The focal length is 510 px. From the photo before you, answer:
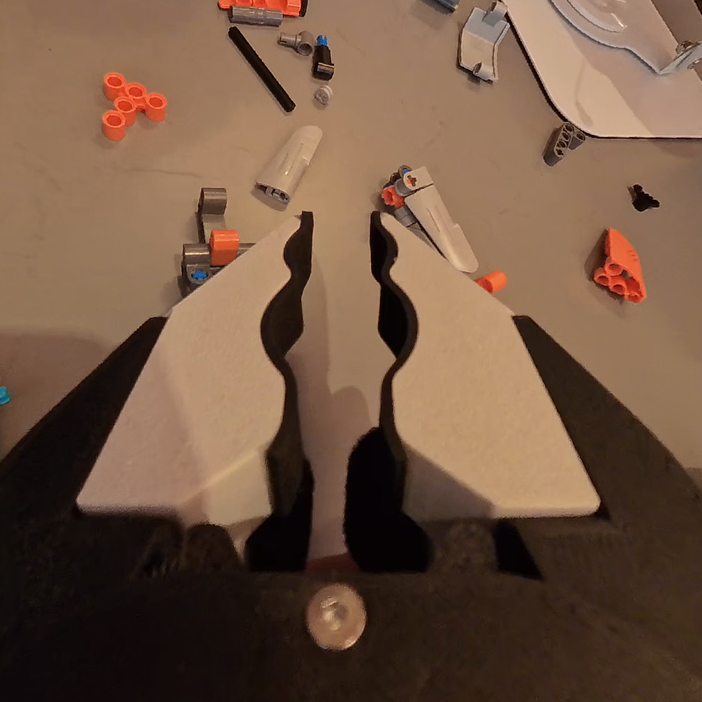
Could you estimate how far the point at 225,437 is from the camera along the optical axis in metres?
0.074

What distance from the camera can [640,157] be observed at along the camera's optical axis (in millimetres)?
297

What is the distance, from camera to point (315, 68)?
0.707ft

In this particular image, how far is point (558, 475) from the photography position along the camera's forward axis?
7.1cm

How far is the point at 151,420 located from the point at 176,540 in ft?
0.058

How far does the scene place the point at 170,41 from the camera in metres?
0.194

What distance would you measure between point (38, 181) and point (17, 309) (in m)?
0.046

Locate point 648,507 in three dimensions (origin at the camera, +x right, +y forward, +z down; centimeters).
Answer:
(3.7, 6.9, 1.9)

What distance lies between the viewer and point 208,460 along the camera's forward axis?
0.071 meters

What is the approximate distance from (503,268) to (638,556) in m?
0.180

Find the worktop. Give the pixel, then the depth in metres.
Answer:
(32,185), 0.160 metres

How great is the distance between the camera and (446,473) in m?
0.071

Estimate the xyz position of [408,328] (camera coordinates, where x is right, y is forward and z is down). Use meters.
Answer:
(0.011, 0.096, -0.005)

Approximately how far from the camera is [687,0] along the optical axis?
396 mm
